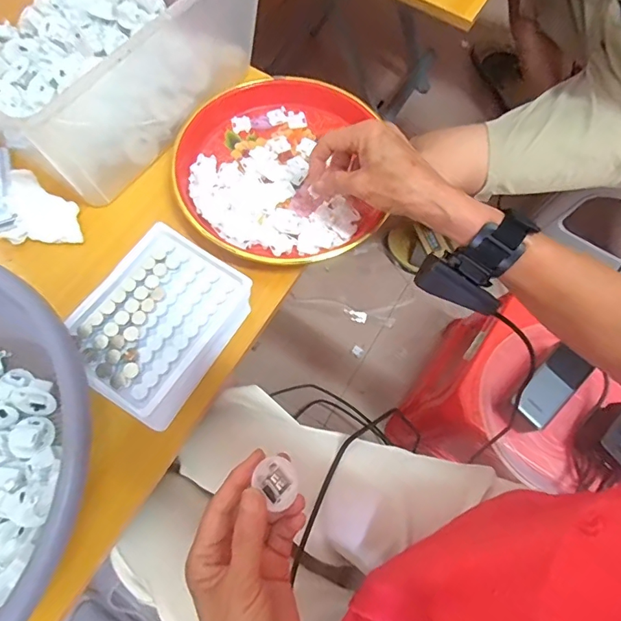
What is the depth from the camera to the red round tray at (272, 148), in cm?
47.1
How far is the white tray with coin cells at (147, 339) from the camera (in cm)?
38.3
